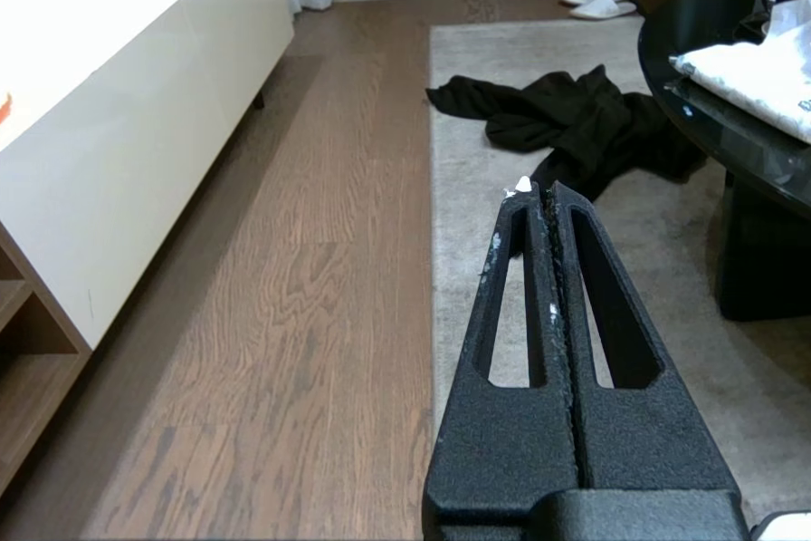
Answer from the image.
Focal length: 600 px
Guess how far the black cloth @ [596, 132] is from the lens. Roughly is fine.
I'd estimate 129 cm.
